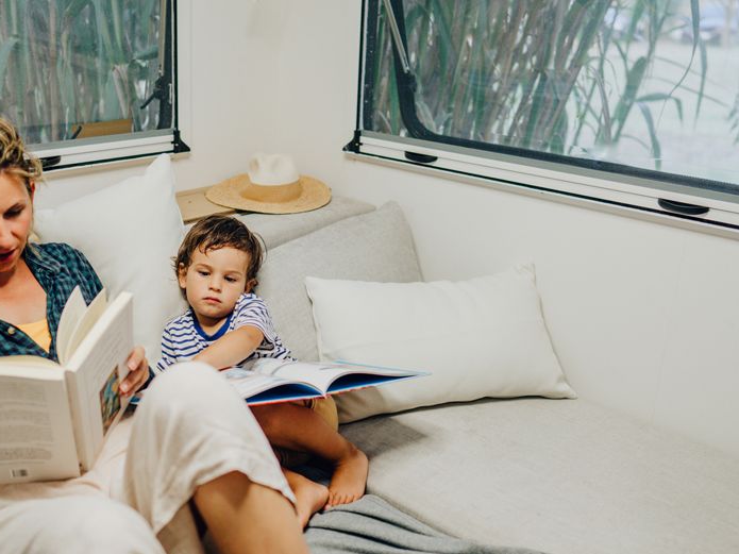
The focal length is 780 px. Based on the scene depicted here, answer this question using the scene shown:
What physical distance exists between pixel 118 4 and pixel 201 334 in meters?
0.94

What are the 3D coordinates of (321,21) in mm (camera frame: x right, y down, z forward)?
(-144, -771, 2345)

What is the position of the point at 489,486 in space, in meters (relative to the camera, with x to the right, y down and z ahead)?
(0.25, 0.43, 1.60)

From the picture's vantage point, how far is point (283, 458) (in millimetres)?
1638

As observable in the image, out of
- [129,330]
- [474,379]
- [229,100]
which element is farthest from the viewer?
[229,100]

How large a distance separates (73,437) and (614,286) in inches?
52.3

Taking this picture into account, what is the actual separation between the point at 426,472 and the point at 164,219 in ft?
2.67

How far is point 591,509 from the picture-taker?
1540 mm

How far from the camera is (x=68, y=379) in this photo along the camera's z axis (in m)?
1.04

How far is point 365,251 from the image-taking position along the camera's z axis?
2.08 m

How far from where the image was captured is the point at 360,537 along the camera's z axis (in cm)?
146

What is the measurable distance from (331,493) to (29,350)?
63 cm

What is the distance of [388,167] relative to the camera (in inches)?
91.5

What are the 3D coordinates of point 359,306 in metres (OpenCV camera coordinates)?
(-0.02, 0.07, 1.88)

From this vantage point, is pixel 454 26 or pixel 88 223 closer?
pixel 88 223

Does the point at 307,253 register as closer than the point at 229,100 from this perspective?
Yes

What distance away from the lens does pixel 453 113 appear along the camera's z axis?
7.25 ft

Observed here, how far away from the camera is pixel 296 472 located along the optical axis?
1.64 metres

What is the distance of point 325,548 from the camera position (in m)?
1.42

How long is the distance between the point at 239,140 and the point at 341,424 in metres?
1.05

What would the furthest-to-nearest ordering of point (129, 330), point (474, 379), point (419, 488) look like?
1. point (474, 379)
2. point (419, 488)
3. point (129, 330)

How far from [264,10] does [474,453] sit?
4.86ft
